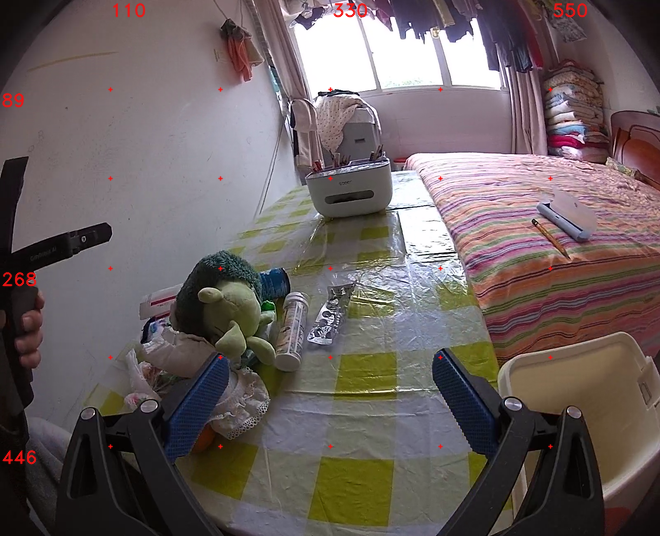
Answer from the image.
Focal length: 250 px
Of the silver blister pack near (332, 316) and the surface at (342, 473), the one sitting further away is the silver blister pack near (332, 316).
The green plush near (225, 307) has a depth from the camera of 0.220 m.
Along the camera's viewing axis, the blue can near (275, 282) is 0.352 m out.
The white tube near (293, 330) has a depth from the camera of 0.268 m.
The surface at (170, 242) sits 0.700 m from the camera.
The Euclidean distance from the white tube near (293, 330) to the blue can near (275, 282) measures 0.105 m.
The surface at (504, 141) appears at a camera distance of 2.000 m.
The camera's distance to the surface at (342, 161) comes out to 0.635 m.
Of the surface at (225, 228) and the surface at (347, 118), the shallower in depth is the surface at (225, 228).
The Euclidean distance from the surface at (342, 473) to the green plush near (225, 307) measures 0.174 m.
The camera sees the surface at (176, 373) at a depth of 0.193 m.
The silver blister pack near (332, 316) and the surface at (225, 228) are 0.837 m apart.
